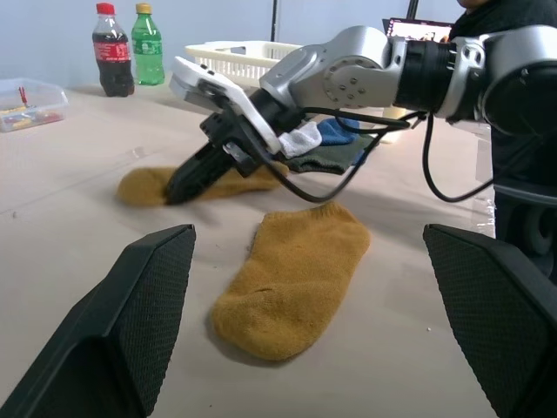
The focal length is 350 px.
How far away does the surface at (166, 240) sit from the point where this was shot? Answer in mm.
84 millimetres
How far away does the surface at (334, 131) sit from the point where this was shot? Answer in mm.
484 millimetres
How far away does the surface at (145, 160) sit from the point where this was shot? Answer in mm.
415 millimetres
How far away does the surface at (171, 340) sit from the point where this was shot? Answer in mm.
82 millimetres
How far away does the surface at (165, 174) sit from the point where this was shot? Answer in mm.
352 millimetres
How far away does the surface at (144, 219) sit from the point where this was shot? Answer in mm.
303 millimetres
